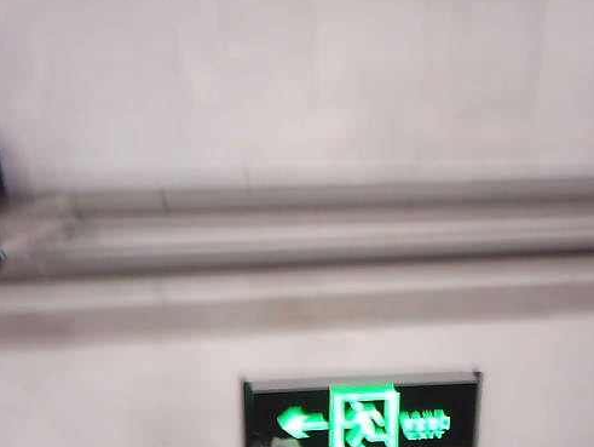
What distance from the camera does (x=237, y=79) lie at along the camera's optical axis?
436 millimetres

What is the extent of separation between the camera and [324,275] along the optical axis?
0.528 metres

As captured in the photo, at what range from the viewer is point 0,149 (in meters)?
0.438

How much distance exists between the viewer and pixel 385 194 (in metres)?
0.472

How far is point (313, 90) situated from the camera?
443 millimetres

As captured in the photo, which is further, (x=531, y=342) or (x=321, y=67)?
(x=531, y=342)

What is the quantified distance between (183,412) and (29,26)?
1.232ft

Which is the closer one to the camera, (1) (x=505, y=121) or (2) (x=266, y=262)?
(2) (x=266, y=262)

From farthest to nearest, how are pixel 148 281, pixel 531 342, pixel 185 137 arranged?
pixel 531 342 > pixel 148 281 > pixel 185 137

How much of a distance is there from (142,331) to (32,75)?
0.242 m

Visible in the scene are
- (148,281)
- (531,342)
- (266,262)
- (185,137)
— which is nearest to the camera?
(266,262)

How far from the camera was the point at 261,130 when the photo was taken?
0.449 meters

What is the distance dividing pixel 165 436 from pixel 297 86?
378 mm

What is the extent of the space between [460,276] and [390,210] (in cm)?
12.3

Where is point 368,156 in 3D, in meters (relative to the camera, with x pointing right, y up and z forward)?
(0.060, 0.056, 0.462)

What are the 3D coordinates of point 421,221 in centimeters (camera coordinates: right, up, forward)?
(11.0, 0.2, 48.2)

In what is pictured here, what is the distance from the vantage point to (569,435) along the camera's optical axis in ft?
2.024

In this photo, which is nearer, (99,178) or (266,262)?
(266,262)

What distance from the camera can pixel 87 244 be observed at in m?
0.448

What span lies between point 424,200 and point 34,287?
0.356 metres

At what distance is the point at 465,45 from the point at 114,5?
0.269 meters

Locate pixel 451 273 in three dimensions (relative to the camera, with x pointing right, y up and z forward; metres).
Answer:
(0.154, -0.049, 0.540)

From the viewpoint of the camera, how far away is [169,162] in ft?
1.478
